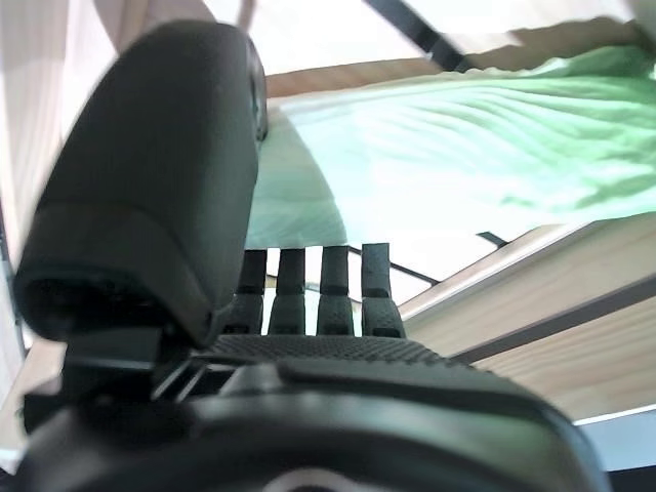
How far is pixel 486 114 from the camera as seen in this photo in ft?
0.447

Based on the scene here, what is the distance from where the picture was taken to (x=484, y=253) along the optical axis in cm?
29.2

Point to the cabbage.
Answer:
(431, 154)

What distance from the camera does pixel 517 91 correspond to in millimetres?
136

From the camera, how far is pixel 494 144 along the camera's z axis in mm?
138

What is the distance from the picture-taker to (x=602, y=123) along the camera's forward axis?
0.132 metres

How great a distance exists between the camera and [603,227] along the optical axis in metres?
0.236

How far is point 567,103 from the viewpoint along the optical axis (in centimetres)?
13.3
